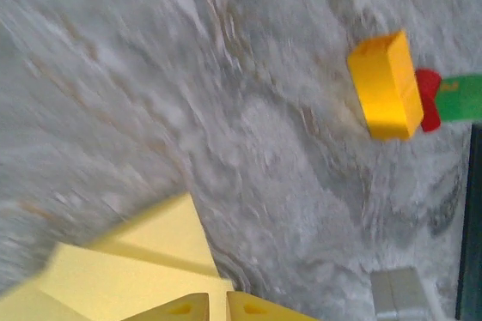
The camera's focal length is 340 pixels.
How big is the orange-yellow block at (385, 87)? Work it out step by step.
Actual size ≈ 8.1 cm
Endpoints: (374, 38), (398, 137)
Apparent size = √((398 - 374)² + (137 - 38)²) = 102 px
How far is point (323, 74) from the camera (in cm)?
24.2
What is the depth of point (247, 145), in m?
0.201
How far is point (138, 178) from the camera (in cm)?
16.0
